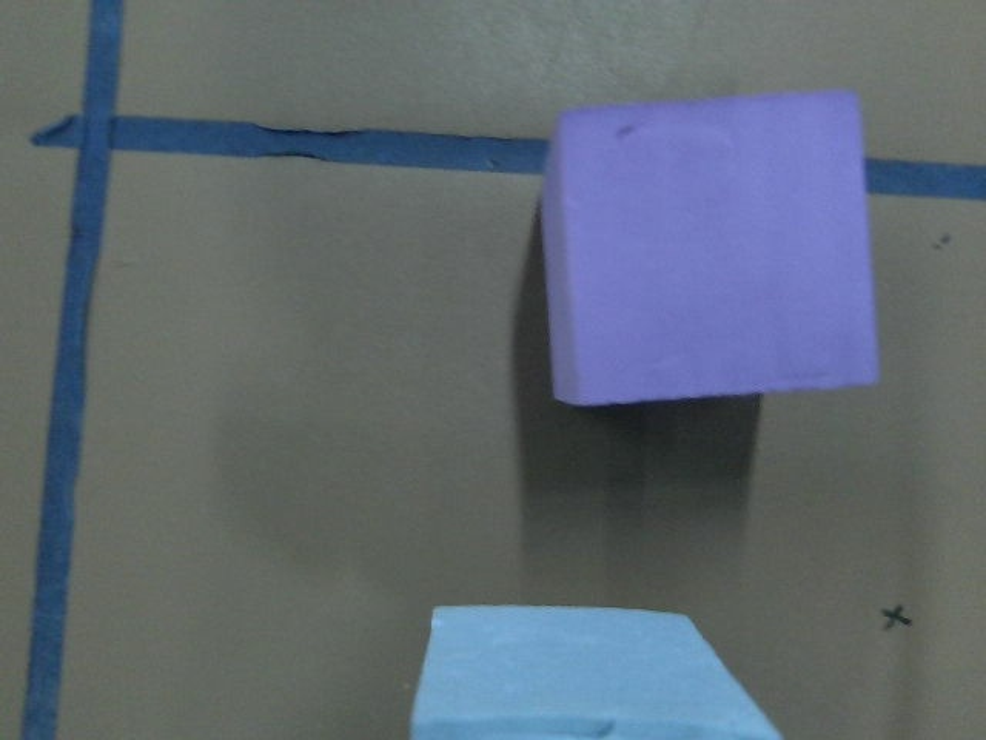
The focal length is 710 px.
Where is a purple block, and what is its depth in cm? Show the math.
Location: (706, 235)
Edges: (696, 101), (717, 394)
Size in pixels = sqrt((717 - 696)^2 + (394 - 101)^2) = 294 px
Real size ≈ 6.0 cm
Depth = focal length * real size / size in pixels = 710 * 6.0 / 294 = 14.5 cm
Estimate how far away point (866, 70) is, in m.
0.209
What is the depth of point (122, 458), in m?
0.202
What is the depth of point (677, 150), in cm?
14.6
